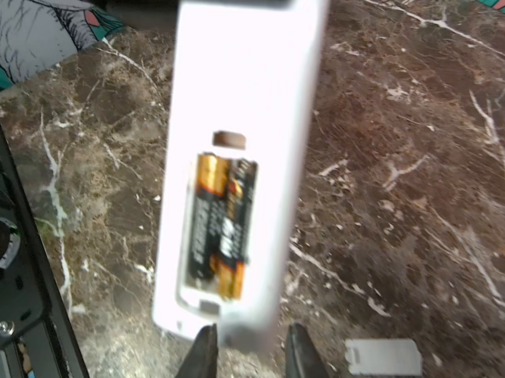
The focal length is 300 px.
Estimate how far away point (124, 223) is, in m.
0.34
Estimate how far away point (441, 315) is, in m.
0.27
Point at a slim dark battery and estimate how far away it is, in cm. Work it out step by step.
Pixel: (213, 167)
Edges: (201, 279), (214, 155)
Span in the image = √((214 − 201)² + (279 − 155)²) = 125 px
Actual span ≈ 4.1 cm
Depth = focal length × actual span ÷ span in the image = 300 × 4.1 ÷ 125 = 9.8 cm
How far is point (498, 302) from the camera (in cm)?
27.4
